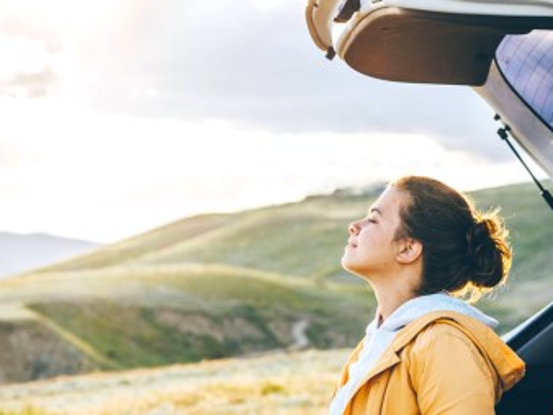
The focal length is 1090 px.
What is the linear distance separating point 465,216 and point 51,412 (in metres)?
13.4

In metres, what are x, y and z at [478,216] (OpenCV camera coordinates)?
(0.63, 0.03, 3.37)

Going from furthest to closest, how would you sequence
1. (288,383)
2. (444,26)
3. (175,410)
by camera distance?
1. (288,383)
2. (175,410)
3. (444,26)

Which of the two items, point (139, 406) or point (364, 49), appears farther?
point (139, 406)

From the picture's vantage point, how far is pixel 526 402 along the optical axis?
414 centimetres

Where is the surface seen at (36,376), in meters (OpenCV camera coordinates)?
(-15.11, 10.68, 68.52)

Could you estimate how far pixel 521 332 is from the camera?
4139mm

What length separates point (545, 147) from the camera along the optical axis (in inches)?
164

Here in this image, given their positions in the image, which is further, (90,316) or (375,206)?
(90,316)

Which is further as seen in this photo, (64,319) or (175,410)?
(64,319)

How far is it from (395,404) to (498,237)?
767 millimetres

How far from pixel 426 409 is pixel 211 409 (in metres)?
13.6

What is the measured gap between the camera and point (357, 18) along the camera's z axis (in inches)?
126

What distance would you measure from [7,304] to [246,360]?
48.5m

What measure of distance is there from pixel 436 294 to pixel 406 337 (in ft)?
1.11

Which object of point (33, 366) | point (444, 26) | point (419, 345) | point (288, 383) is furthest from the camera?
point (33, 366)

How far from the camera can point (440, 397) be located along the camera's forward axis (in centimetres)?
270

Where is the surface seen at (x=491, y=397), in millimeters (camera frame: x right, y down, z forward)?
(550, 487, 2746)

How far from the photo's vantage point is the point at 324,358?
102 ft

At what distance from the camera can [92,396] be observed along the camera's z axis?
77.8 feet

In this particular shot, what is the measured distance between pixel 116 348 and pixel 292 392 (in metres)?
59.3

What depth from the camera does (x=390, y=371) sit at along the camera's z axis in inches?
111

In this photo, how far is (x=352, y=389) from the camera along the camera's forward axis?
2.93 m
